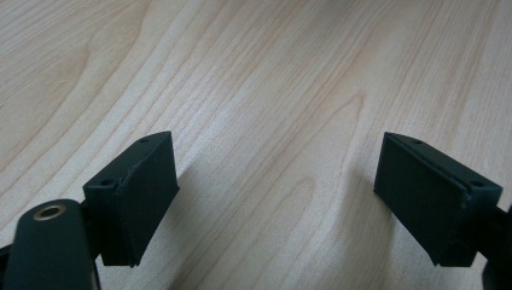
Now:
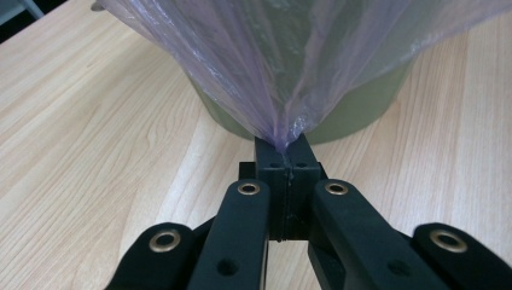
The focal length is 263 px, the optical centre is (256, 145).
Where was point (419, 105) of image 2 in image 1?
out of view
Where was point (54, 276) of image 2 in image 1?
[67, 38]
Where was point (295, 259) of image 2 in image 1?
[329, 54]
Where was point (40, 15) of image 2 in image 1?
out of view
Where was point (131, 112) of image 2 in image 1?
out of view
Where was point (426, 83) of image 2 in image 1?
out of view
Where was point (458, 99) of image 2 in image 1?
out of view
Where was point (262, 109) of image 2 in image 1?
out of view
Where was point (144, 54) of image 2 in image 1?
out of view
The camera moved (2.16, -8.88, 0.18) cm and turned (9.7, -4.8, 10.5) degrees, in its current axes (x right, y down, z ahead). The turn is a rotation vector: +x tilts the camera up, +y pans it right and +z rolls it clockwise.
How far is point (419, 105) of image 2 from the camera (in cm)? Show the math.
In image 1: out of view, so can't triangulate
Estimated depth ~ 17.9 cm
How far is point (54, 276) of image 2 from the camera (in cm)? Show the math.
In image 1: (67, 38)
Lens distortion: small
Without the rotation = (67, 38) rotated by (-9.7, 4.8, -10.5) degrees = (94, 121)
Shift in y = 121 - 276 = -155 px
Pixels from centre = 121 - 145 = -24 px
Depth = (focal length * move down - pixels from centre * move ahead) / shift = (263 * (-8.88) - (-24) * 0.18) / (-155) = (-2335.44 - (-4.32)) / (-155) = -2331.12 / (-155) = 15.0 cm
